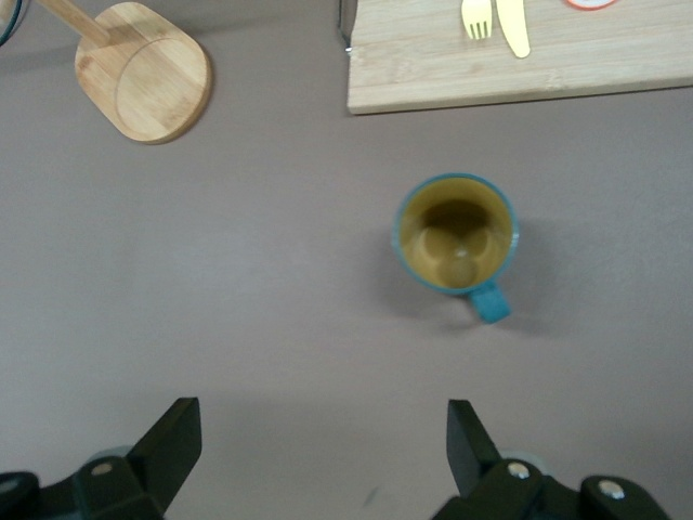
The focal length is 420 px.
Q: I'd like the distance from the camera to the cup. Tell me briefly.
A: Roughly 0.371 m.
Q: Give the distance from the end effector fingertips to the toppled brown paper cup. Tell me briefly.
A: This photo doesn't show any toppled brown paper cup.
